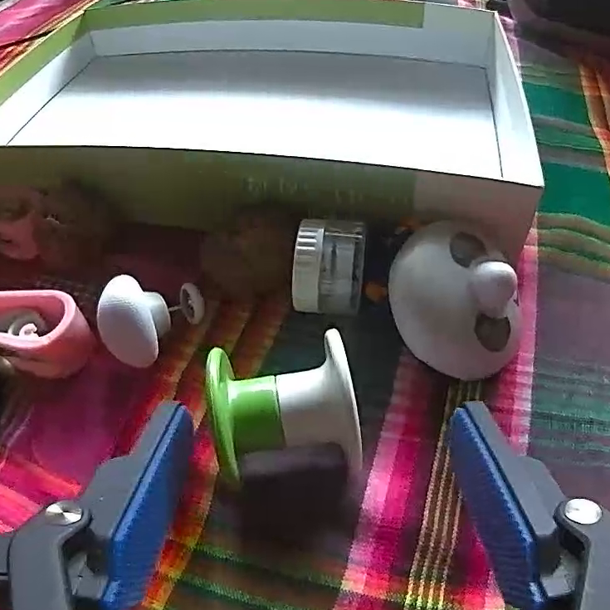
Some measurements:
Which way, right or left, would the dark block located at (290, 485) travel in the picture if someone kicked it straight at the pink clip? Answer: left
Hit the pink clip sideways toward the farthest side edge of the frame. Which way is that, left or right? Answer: right
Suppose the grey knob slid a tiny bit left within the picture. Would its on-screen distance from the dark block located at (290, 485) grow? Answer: yes
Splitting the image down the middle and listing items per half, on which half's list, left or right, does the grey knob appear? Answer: left
